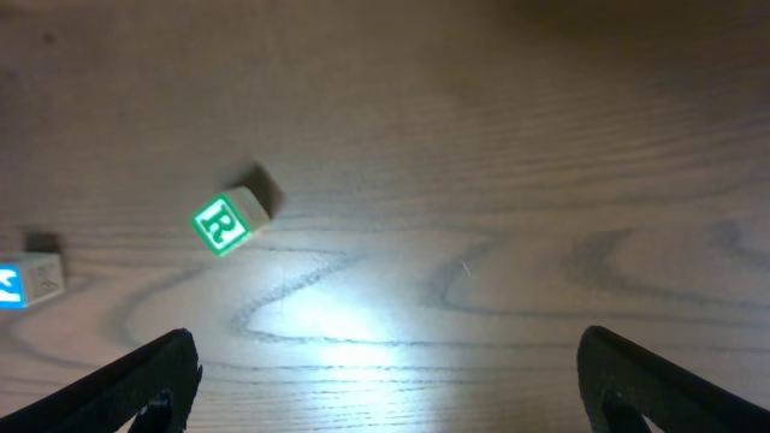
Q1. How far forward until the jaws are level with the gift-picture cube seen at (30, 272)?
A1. 14.5 centimeters

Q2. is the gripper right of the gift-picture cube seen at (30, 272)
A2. yep

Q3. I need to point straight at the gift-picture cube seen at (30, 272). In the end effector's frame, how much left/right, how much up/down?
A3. 23.5 centimeters left / 7.1 centimeters down

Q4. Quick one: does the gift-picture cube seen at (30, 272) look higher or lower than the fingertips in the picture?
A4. higher

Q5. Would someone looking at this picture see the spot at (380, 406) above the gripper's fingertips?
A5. nope

